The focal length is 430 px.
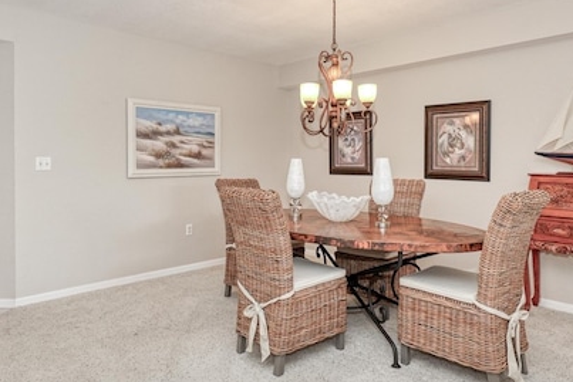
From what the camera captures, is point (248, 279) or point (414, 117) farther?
point (414, 117)

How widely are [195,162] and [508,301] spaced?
10.5 feet

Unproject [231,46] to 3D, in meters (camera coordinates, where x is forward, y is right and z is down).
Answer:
(4.35, -0.56, -1.47)

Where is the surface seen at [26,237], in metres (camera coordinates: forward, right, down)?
(3.43, -2.06, 0.37)

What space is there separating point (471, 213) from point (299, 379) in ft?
7.70

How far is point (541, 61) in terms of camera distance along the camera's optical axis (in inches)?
132

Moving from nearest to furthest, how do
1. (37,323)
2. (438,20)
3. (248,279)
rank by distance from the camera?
(248,279)
(37,323)
(438,20)

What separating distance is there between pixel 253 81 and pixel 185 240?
6.46 feet

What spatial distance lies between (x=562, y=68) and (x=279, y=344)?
2877mm

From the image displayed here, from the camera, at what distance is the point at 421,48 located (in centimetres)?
384

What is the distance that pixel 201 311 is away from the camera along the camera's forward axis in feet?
10.7

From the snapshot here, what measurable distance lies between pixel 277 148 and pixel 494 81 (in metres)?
2.51

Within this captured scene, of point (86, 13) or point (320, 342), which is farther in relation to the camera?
point (86, 13)

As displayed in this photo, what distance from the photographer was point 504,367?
207 cm

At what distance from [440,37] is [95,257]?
11.6 feet

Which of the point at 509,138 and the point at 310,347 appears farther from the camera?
the point at 509,138

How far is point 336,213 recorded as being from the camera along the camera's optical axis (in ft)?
9.15

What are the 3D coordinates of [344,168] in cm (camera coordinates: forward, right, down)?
(487, 65, -26)

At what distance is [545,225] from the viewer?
10.0 feet

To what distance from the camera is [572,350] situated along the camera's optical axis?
2.61 metres

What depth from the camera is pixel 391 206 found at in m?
3.51

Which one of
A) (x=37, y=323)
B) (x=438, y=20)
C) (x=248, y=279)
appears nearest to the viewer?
(x=248, y=279)

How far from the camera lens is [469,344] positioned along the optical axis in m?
2.11
